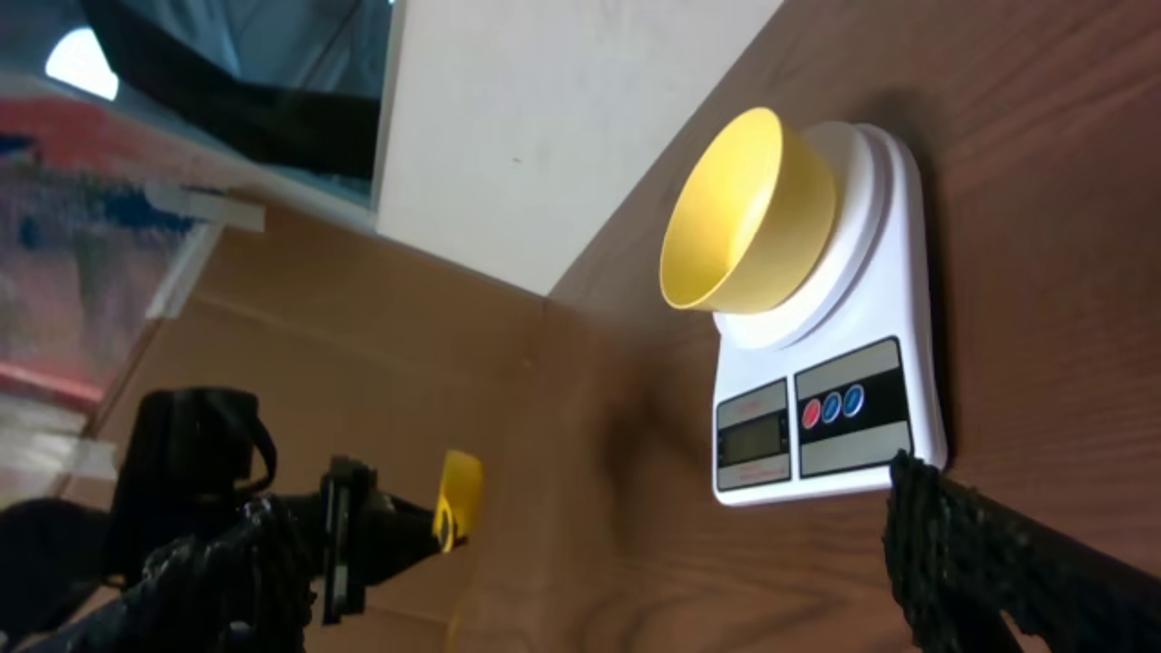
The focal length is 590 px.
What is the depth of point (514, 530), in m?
0.80
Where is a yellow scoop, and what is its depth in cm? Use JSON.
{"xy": [775, 227], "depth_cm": 27.8}
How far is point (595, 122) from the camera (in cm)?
75.3
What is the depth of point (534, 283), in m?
1.16
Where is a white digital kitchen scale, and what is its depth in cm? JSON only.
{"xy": [824, 389], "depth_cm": 29.0}
